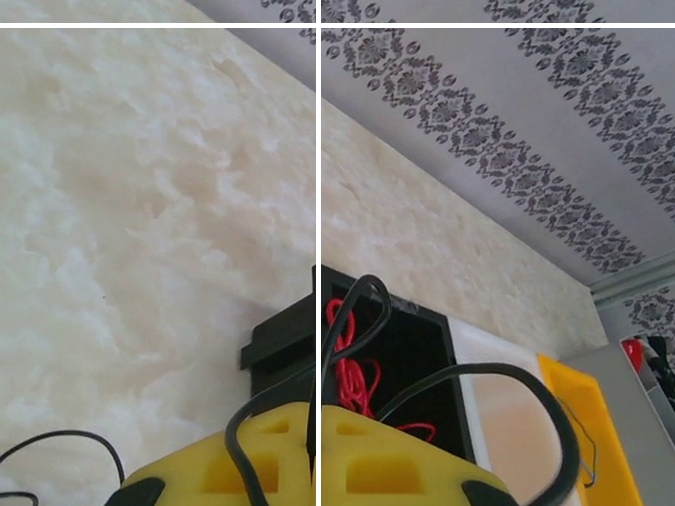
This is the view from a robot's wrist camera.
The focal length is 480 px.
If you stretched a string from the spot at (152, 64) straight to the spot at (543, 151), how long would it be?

approx. 47.7cm

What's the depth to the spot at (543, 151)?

approx. 61.6cm

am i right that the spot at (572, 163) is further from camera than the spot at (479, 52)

yep

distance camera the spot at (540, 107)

approx. 56.1cm

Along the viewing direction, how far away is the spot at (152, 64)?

approx. 36.0cm

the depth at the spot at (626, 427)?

approx. 57.2cm

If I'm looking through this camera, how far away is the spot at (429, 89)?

approx. 53.4cm

